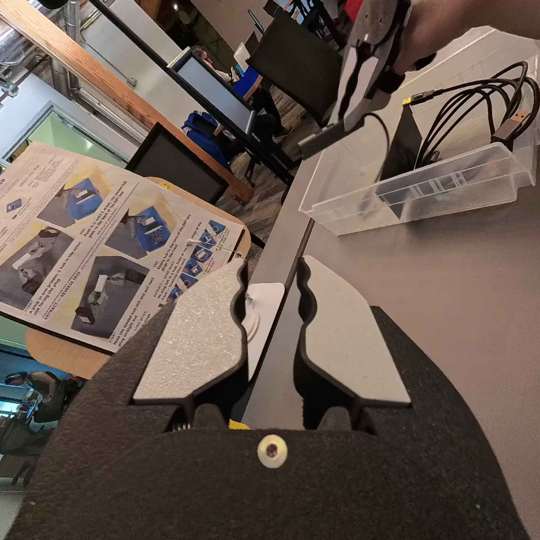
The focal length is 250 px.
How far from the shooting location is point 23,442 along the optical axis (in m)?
3.12

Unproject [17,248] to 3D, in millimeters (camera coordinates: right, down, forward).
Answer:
(-387, -31, 394)

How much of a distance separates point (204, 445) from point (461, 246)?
0.37m

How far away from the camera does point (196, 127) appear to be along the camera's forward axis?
127.34 inches

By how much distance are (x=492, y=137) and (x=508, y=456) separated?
0.32 metres

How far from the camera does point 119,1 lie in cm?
437.9

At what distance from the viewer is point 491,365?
0.762ft

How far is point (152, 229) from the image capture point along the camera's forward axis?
1.440ft

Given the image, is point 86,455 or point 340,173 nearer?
point 86,455

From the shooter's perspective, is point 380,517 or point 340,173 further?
point 340,173

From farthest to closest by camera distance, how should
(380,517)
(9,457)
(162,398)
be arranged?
(9,457) > (162,398) > (380,517)

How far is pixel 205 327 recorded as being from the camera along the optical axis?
0.08 metres

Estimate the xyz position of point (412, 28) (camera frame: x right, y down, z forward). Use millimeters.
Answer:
(169, -285, 301)

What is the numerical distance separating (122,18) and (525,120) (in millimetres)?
6405

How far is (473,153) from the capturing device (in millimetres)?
250

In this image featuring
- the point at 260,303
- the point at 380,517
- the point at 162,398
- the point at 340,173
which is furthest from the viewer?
the point at 260,303

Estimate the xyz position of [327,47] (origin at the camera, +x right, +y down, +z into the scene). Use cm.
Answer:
(30.0, -115.8, 133.5)

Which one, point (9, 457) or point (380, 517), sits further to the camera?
point (9, 457)

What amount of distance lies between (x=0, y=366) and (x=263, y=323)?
7.14m

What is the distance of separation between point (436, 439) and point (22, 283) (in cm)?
51.4

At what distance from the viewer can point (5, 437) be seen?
3.12m

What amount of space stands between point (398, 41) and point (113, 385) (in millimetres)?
419

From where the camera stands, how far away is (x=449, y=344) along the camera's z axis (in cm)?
26.6
